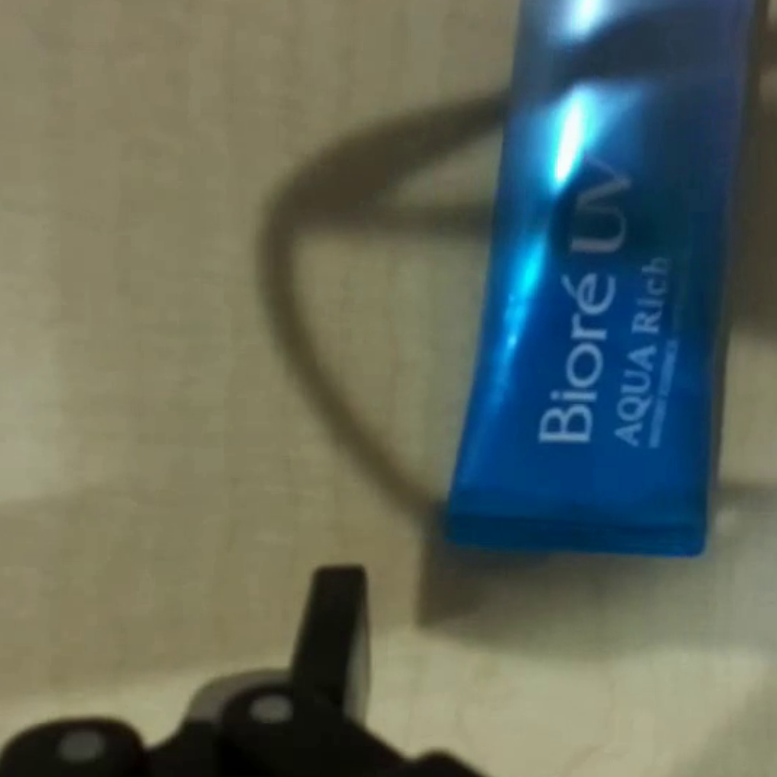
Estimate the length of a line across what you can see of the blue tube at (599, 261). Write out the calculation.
Real size ≈ 4.3 cm
Opposite edges: (491, 250), (723, 274)
Size in the image = √((723 - 491)² + (274 - 250)²) = 233 px
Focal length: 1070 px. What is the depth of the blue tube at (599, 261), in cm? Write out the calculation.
Distance from the camera = focal length · real size / size in the image = 1070 · 4.3 / 233 = 19.7 cm
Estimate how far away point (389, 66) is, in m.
0.197
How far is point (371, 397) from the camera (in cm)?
21.0
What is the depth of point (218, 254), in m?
0.198
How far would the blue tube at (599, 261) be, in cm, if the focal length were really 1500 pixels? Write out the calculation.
Distance from the camera = focal length · real size / size in the image = 1500 · 4.3 / 233 = 27.7 cm
